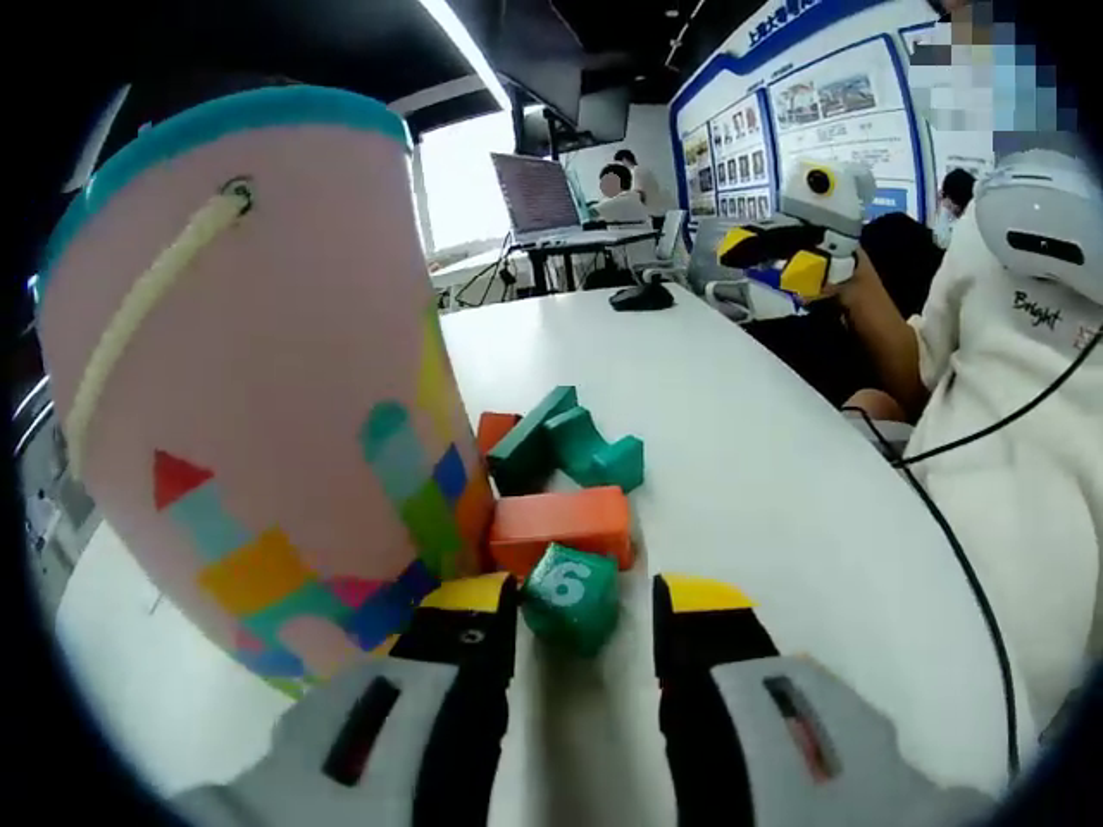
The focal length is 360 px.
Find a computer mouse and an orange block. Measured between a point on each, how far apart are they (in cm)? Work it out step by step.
Computer mouse: at (643, 298), depth ≈ 51.8 cm
Orange block: at (554, 526), depth ≈ 14.9 cm
Gap in the image plane ≈ 25.0 cm
Depth gap = 51.8 − 14.9 = 36.9 cm
Straight-line distance = √(gap in the image plane² + depth gap²) = √(25.0² + 36.9²) = 44.6 cm
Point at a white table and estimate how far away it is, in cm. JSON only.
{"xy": [760, 466], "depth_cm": 20.4}
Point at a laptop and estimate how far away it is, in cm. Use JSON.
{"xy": [535, 200], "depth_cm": 80.0}
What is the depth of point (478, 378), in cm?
37.8
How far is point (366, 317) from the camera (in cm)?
8.2
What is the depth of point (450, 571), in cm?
12.3
